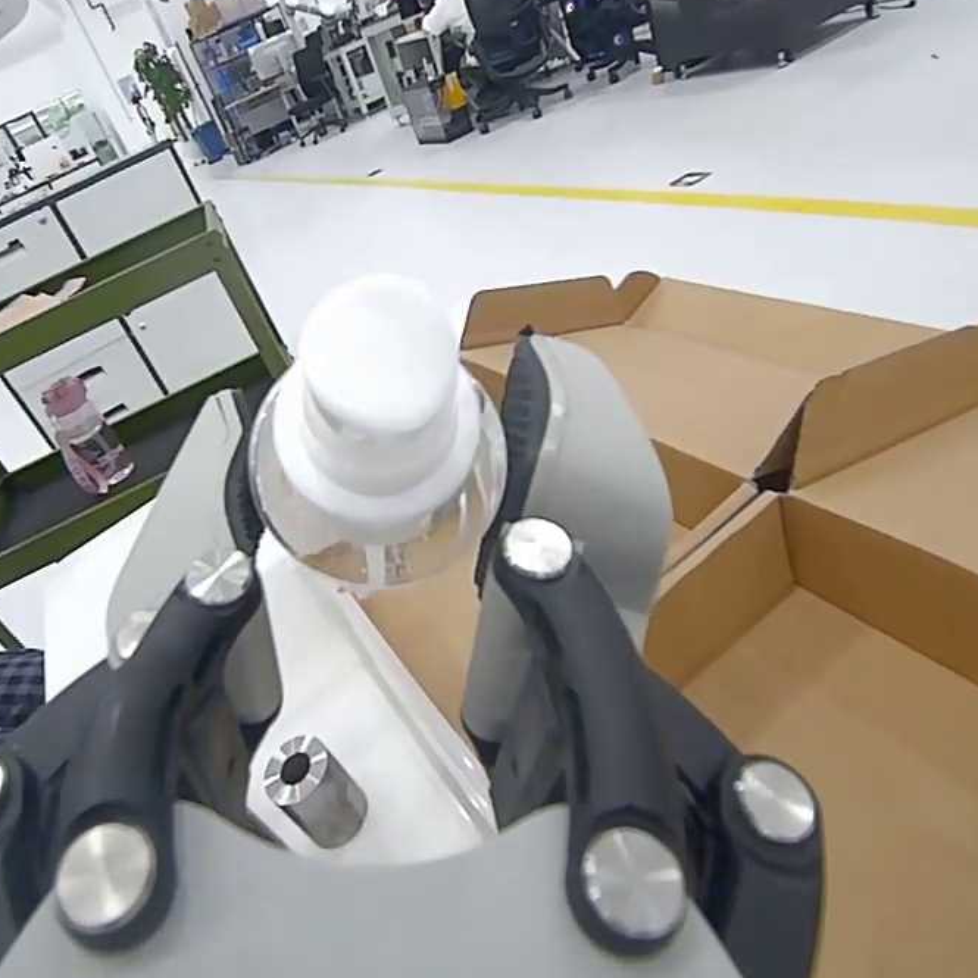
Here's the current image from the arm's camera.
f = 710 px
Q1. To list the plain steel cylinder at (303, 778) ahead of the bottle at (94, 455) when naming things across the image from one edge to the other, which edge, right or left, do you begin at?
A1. right

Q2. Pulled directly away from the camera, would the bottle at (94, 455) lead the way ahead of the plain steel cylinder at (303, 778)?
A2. yes

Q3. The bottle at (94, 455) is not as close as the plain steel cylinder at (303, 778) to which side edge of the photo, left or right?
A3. right

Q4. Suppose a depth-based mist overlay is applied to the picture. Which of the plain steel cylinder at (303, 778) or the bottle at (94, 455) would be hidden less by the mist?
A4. the plain steel cylinder

